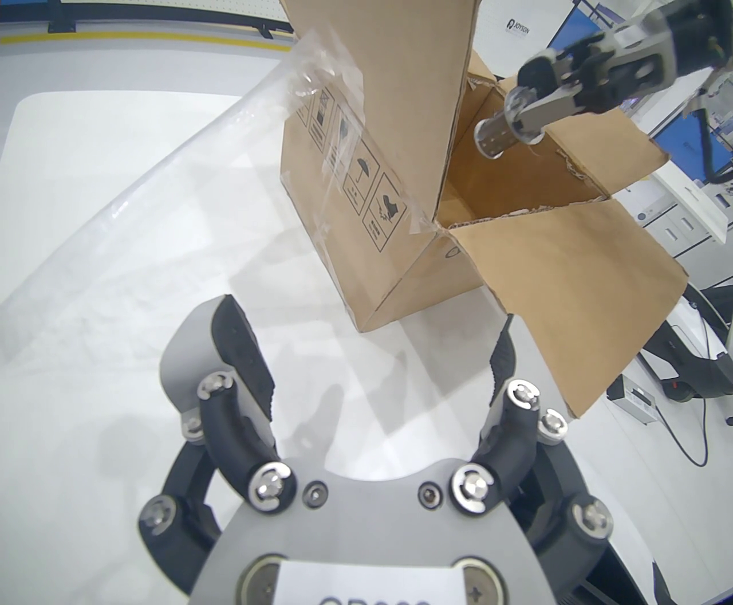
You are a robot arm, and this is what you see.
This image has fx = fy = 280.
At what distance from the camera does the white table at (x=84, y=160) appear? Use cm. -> 27.3 centimetres or so.
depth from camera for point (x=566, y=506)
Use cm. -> About 6.2 centimetres.
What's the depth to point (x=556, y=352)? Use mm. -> Looks like 141 millimetres.
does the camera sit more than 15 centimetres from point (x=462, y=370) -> Yes.
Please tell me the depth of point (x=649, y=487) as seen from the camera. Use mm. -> I'd say 1033 millimetres.
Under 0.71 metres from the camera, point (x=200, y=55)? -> No.
